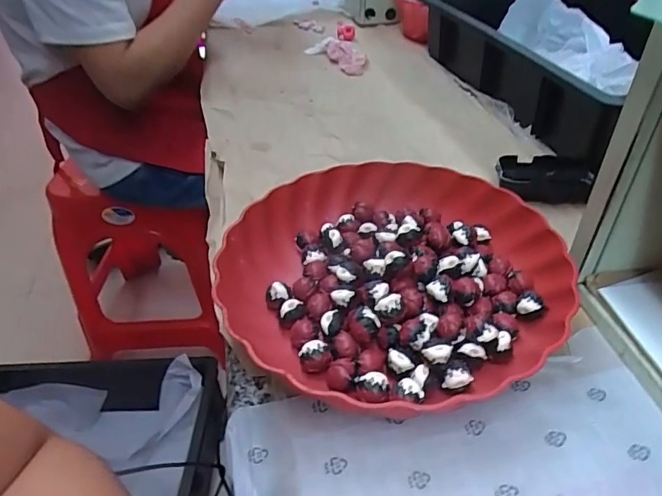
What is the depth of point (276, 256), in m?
0.317
